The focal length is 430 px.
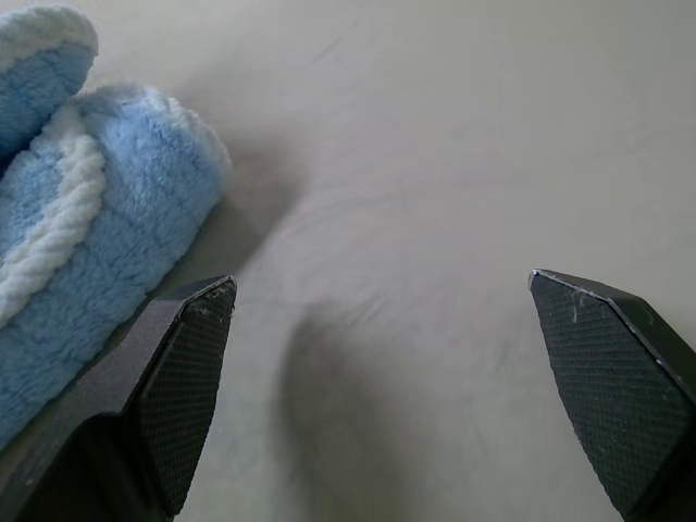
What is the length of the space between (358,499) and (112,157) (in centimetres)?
10.3

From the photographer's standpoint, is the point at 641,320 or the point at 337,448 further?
the point at 337,448

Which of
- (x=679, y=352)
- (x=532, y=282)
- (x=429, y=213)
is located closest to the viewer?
(x=679, y=352)

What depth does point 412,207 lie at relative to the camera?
0.136m

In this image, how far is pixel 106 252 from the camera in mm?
107

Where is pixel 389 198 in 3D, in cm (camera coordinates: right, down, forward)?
(1.5, -2.0, 13.9)

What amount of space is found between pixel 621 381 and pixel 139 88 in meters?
0.136

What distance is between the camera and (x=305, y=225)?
0.139 meters

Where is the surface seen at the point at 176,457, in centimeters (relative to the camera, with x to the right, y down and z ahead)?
(-2.6, 3.1, 6.7)

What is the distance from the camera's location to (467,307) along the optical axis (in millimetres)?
113

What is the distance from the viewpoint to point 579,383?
0.081 meters

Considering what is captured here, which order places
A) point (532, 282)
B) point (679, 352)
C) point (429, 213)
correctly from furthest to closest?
point (429, 213) > point (532, 282) > point (679, 352)

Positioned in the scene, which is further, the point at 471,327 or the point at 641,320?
the point at 471,327

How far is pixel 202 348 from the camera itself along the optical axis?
7.9 centimetres

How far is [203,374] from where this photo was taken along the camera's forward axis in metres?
0.080

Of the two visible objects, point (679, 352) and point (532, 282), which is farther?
point (532, 282)

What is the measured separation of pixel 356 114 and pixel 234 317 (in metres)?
0.093

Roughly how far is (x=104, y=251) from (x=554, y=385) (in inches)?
4.46

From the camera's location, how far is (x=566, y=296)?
0.086 m

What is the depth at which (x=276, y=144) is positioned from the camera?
0.544 ft

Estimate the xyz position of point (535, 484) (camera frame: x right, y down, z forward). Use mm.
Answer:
(40, 46, 88)

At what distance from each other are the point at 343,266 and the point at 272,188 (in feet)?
0.145

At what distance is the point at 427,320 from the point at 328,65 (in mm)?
137
